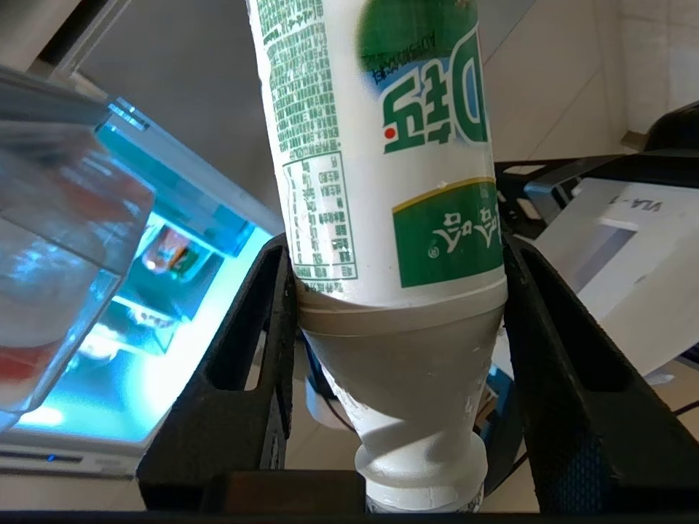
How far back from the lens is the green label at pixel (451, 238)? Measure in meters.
roughly 0.102 m
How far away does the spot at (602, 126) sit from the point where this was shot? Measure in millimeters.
roughly 1647 mm
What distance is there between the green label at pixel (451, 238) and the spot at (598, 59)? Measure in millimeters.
roughly 1679 mm
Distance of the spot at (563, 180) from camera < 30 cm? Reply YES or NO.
NO
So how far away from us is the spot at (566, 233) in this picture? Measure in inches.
roughly 20.0 in
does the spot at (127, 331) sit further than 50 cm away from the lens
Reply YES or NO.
YES
